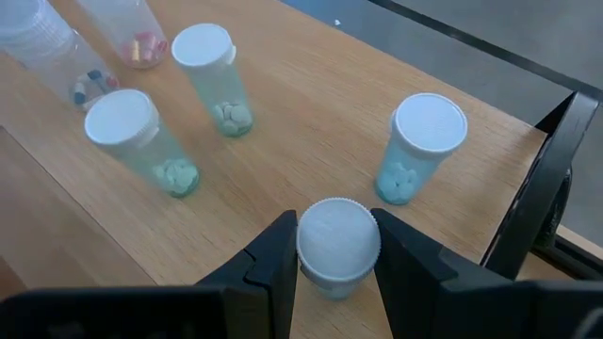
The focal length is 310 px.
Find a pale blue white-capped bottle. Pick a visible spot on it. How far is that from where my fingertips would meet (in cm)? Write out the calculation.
Where the fingertips would meet: at (337, 221), depth ~ 10.9 cm
Pale blue white-capped bottle: at (428, 123), depth ~ 10.9 cm
Forward = object depth - fingertip depth = 10.9 - 10.9 = 0.0 cm
Right of the fingertips ~ 3.3 cm
Down from the fingertips ~ -3.5 cm
Total distance = sqrt(forward**2 + right**2 + down**2) = sqrt(0.0**2 + 3.3**2 + (-3.5)**2) = 4.8 cm
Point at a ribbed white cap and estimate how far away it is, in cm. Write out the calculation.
Pixel: (122, 117)
Opposite edges: (89, 138), (154, 105)
Size in the image = sqrt((154 - 89)**2 + (138 - 105)**2) = 73 px
Actual size ~ 2.7 cm
Distance = focal length * actual size / size in the image = 310 * 2.7 / 73 = 11.5 cm
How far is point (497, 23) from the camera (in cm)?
164.2
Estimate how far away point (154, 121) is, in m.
0.12
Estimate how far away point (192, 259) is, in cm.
15.5
